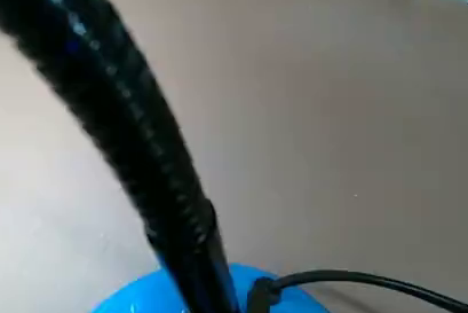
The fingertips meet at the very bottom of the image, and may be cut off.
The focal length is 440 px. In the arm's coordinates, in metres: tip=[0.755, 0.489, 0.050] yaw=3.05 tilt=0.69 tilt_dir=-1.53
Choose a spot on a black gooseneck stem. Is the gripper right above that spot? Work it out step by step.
Black gooseneck stem: at (136, 118)
Going straight down, the gripper lands at: (233, 309)
Error right in the picture ≈ 0.008 m, ignoring height (the point only appears left of the landing spot because of the viewpoint)
Error up in the picture ≈ -0.006 m, ignoring height (the point only appears above the landing spot because of the viewpoint)
Picture right, in the arm's axes = (cos(yaw), sin(yaw)) = (cos(3.05), sin(3.05)) = (-0.996, 0.091)
Picture up, in the arm's axes = (-sin(yaw), cos(yaw)) = (-0.091, -0.996)
Move = error right × picture right + error up × picture up = 0.008 × (-0.996, 0.091) + (-0.006) × (-0.091, -0.996) = (-0.007, 0.007) m
Goal = tip + move = (0.755, 0.489) + (-0.007, 0.007) = (0.748, 0.496) m
Distance to move = √((-0.007)² + 0.007²) = 0.010 m
Lined up (within 0.02 m)? 0.010 < 0.02, so yes
